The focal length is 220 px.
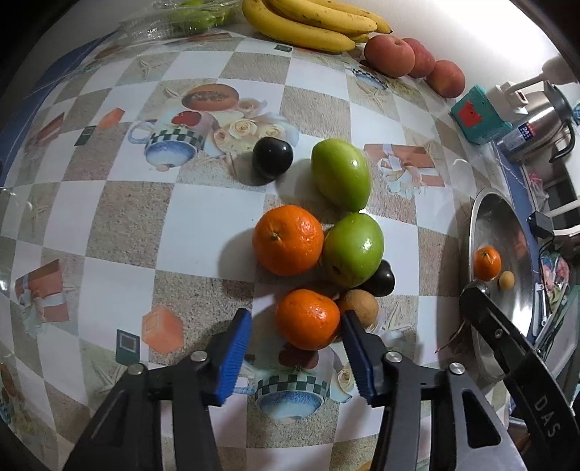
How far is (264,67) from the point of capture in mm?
172

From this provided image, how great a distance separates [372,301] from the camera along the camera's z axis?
13.1 cm

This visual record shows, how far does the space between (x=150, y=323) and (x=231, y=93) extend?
0.658ft

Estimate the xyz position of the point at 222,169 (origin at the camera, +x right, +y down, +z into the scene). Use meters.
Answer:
(-0.051, -0.062, 0.148)

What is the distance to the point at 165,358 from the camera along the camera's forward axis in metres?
0.115

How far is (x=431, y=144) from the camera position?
0.680 ft

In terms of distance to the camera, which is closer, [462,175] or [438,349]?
[438,349]

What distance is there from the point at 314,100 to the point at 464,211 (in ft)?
0.681

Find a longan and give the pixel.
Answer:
(360, 306)

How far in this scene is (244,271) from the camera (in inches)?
5.47

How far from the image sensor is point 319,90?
0.180 meters

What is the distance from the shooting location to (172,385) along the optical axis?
0.061 m

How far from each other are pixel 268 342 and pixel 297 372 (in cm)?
2.9

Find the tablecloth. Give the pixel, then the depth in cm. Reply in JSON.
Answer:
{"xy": [203, 232], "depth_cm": 13.7}

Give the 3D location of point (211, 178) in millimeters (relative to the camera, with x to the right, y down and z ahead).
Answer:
(-58, -55, 144)

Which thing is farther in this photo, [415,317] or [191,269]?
[415,317]

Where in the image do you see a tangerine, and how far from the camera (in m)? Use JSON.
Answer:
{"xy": [308, 319], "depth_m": 0.111}

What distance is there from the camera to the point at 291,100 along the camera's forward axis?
0.170m

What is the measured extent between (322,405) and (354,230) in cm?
12.4
